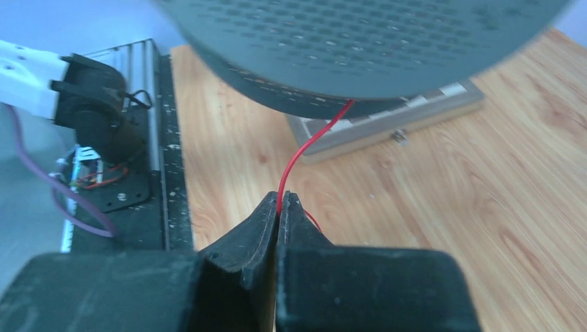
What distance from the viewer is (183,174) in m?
0.455

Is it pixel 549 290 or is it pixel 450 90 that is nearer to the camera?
pixel 549 290

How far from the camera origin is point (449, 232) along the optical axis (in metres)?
0.354

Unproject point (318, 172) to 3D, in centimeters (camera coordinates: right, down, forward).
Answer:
(3.9, 1.2, 41.7)

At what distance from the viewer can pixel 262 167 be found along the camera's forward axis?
1.410 ft

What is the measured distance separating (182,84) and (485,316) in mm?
561

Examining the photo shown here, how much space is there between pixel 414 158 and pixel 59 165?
1.747 feet

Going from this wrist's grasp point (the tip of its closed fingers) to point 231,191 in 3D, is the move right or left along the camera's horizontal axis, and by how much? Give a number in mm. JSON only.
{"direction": "left", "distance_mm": 76}

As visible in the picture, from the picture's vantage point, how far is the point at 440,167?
0.403 meters

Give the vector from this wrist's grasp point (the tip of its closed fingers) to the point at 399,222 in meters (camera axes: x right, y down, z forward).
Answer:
(0.140, 0.054, 0.217)

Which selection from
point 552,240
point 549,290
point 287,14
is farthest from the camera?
point 552,240

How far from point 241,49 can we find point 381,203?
12.76 inches

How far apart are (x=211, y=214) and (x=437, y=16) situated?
352 millimetres

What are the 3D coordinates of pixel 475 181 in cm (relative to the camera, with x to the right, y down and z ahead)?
(24.3, 2.3, 38.7)

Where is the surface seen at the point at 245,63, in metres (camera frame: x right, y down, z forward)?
(-0.015, -0.034, 0.101)

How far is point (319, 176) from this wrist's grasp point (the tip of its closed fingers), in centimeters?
26.7

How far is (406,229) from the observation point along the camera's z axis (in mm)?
360

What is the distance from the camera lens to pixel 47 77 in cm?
32.3

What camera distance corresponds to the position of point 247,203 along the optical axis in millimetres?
399

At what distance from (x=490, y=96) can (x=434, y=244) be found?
0.278 m

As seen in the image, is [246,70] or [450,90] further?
[450,90]

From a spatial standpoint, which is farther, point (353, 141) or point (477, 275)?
point (353, 141)

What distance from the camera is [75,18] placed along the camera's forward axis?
56.6 centimetres

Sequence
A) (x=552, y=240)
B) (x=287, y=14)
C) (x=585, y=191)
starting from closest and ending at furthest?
1. (x=287, y=14)
2. (x=552, y=240)
3. (x=585, y=191)

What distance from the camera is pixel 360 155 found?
1.395ft

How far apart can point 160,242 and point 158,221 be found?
0.099 feet

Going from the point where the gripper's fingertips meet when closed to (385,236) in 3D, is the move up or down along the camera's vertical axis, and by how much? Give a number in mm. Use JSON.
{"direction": "down", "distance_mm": 69}
